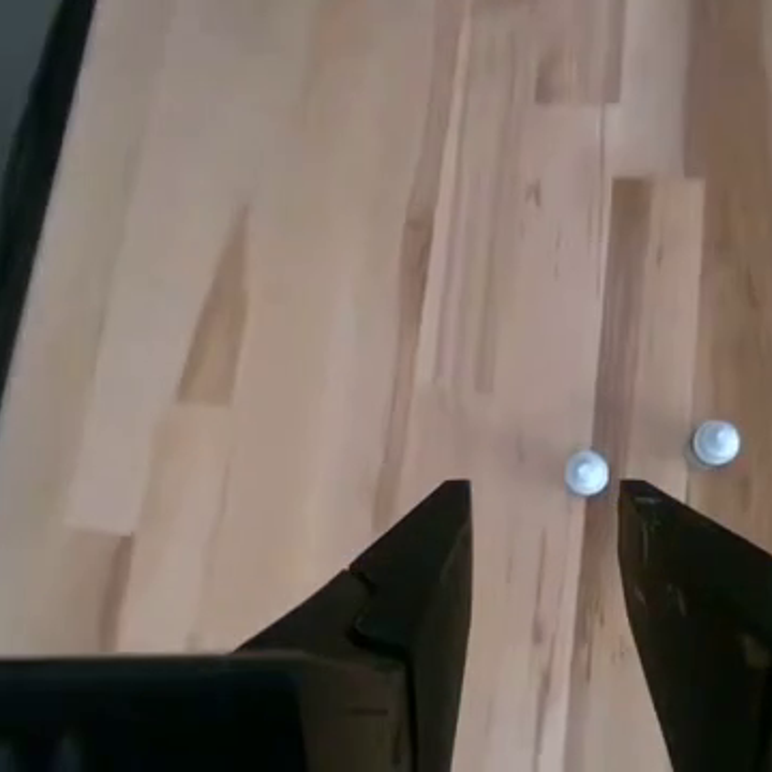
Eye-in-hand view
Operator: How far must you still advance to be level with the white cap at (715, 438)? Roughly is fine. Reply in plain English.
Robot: About 16 cm along the axis.
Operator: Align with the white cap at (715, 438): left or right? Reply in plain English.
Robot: Right!
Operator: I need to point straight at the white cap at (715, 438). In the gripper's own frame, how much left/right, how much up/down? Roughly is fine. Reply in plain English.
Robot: It's 8 cm right and 6 cm down in the gripper's frame.
